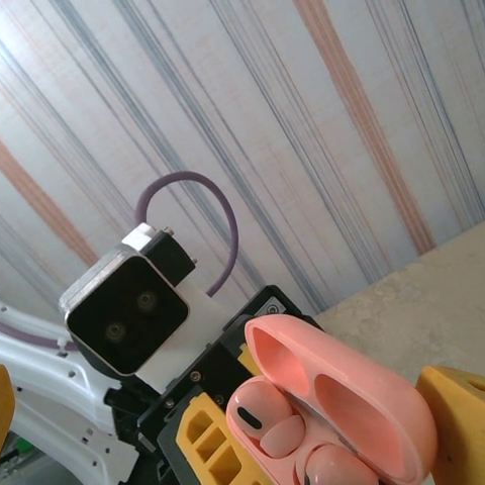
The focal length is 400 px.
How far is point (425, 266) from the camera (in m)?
0.65
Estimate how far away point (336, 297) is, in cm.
77.6
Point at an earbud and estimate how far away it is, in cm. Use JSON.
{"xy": [259, 409], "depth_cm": 10.8}
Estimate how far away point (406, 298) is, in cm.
62.3
